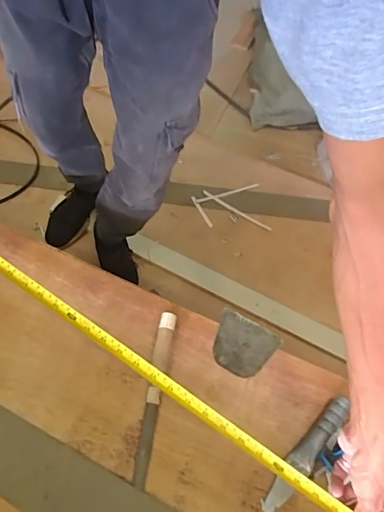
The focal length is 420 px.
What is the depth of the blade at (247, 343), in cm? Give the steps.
Opposite edges: (221, 314), (279, 347)
Real size ≈ 11.1 cm
Size in pixels = √((279 - 221)² + (347 - 314)²) = 67 px
Distance = focal length · real size / size in pixels = 420 · 11.1 / 67 = 69.6 cm
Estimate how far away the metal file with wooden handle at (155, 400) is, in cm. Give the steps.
Opposite edges: (168, 312), (140, 490)
Real size ≈ 27.9 cm
Size in pixels = √((168 - 140)² + (490 - 312)²) = 180 px
Distance = focal length · real size / size in pixels = 420 · 27.9 / 180 = 65.1 cm
